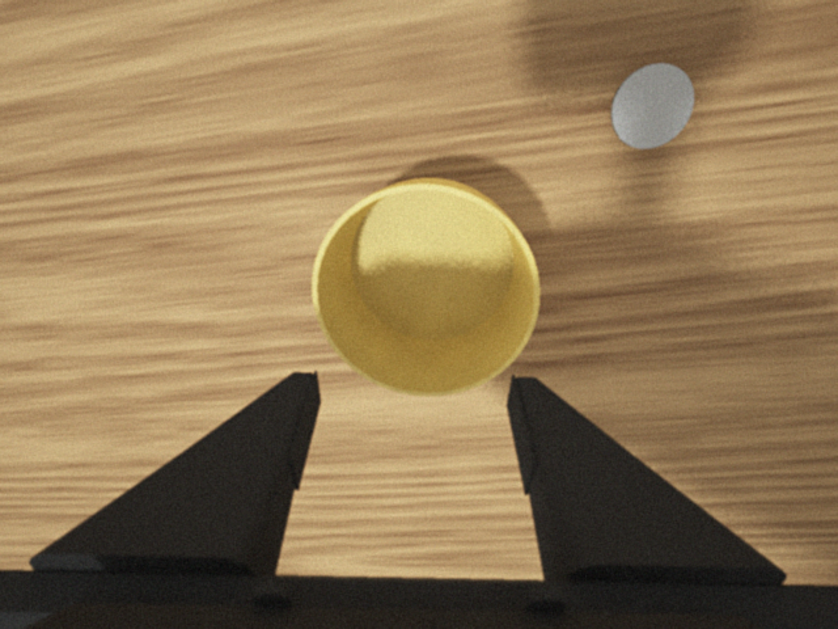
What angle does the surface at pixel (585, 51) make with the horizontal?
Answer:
~0 deg.
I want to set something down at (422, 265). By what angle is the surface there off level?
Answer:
~0 deg.
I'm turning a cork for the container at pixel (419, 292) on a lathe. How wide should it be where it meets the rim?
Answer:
~2 inches.
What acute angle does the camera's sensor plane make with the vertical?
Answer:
~65 deg.
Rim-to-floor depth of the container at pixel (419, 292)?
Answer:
~1 inch.
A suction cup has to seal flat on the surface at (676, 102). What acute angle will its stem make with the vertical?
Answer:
~0 deg.
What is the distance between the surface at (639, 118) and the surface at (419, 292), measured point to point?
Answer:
~3 inches.
